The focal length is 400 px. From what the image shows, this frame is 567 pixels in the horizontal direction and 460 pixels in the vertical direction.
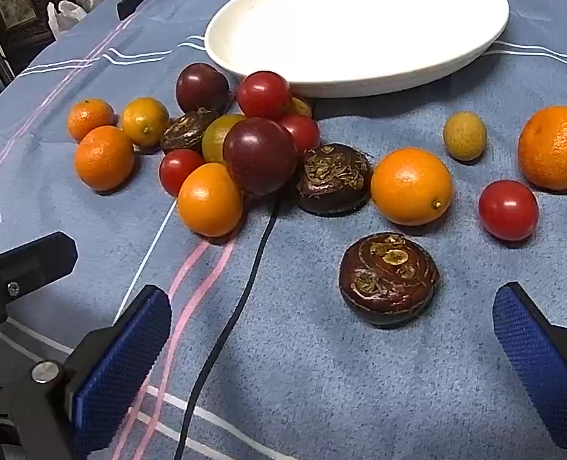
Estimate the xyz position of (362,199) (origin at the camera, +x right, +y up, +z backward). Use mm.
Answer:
(40, 15, -201)

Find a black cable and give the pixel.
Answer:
[226,330]

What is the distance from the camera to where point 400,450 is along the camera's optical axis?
13.0 cm

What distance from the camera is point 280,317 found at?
0.586 feet

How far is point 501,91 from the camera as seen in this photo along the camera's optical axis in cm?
22.8

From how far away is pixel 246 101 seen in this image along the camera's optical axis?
218 millimetres

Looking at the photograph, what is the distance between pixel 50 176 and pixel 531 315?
1.142 ft

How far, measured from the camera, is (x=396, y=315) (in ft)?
0.496

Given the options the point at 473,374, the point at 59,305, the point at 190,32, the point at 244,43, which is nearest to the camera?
the point at 473,374

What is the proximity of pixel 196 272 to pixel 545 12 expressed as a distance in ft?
1.217

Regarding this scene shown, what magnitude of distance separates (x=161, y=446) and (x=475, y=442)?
0.416 feet

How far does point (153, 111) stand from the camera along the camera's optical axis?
0.887 ft

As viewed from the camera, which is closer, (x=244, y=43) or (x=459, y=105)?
(x=459, y=105)

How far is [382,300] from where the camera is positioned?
0.496 feet

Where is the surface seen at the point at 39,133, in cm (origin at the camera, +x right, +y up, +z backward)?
(-25.7, 8.9, -35.0)

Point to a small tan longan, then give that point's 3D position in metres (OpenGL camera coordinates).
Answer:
(464, 136), at (0.095, 0.048, -0.192)

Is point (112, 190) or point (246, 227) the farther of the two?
point (112, 190)

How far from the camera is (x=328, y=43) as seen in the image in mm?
305

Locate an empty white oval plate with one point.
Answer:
(468,44)

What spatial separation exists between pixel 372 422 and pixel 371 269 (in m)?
0.062
